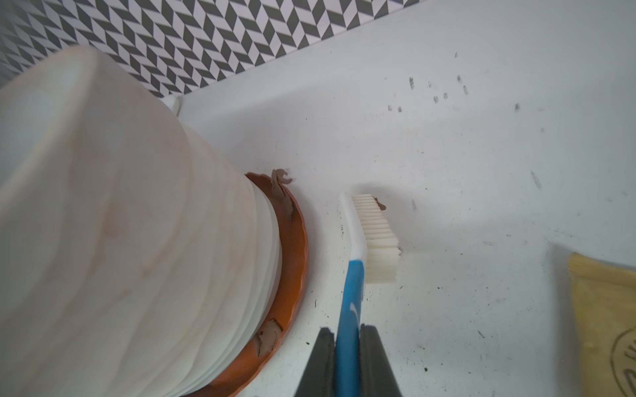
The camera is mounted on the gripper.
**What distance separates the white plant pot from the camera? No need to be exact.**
Approximately 98 mm.

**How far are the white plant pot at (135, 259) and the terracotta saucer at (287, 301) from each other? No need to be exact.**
Approximately 123 mm.

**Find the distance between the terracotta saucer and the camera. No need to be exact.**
Approximately 197 mm.

